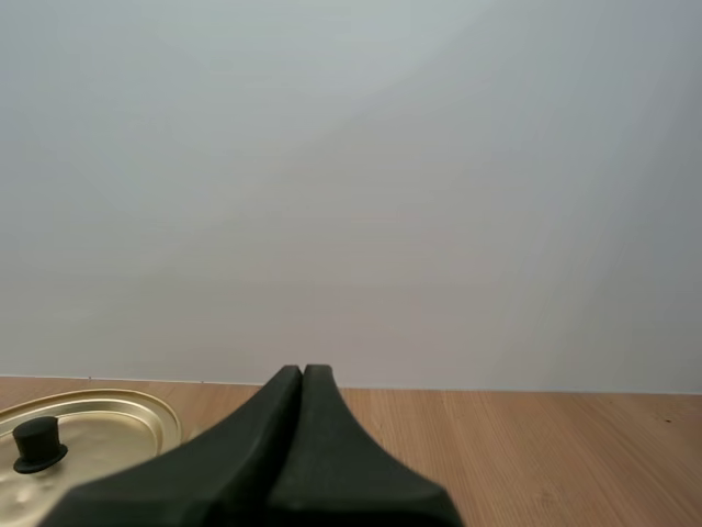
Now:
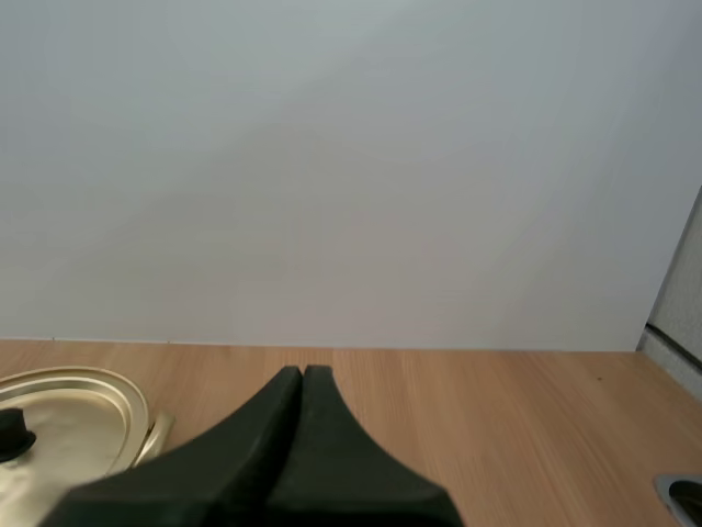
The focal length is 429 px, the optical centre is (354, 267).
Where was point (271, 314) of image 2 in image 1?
[307, 349]
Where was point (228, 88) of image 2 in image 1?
[272, 123]
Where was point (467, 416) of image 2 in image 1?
[521, 457]
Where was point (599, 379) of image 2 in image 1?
[667, 422]
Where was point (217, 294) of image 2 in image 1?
[254, 327]
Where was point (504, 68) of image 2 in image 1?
[532, 96]
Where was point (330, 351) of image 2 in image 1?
[367, 391]
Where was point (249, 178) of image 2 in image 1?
[289, 207]
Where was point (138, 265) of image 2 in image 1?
[179, 296]
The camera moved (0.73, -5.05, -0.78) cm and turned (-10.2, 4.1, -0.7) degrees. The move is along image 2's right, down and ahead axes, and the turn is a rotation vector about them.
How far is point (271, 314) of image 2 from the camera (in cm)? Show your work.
Same point in image 1: (307, 349)
Lens distortion: small
With the camera's turn undone = (307, 349) rotated by (10.2, -4.1, 0.7) degrees = (276, 271)
Disparity in y = 271 - 314 = -43 px
Pixels from centre = 271 - 267 = 4 px
Depth = (focal length * move down - pixels from centre * move ahead) / disparity = (429 * (-5.05) - 4 * (-0.78)) / (-43) = (-2166.45 - (-3.12)) / (-43) = -2163.33 / (-43) = 50.3 cm
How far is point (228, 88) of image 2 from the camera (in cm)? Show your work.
Same point in image 1: (272, 123)
Lens distortion: small
With the camera's turn undone = (272, 123) rotated by (10.2, -4.1, 0.7) degrees = (234, 27)
Disparity in y = 27 - 88 = -61 px
Pixels from centre = 27 - 267 = -240 px
Depth = (focal length * move down - pixels from centre * move ahead) / disparity = (429 * (-5.05) - (-240) * (-0.78)) / (-61) = (-2166.45 - 187.2) / (-61) = -2353.65 / (-61) = 38.6 cm
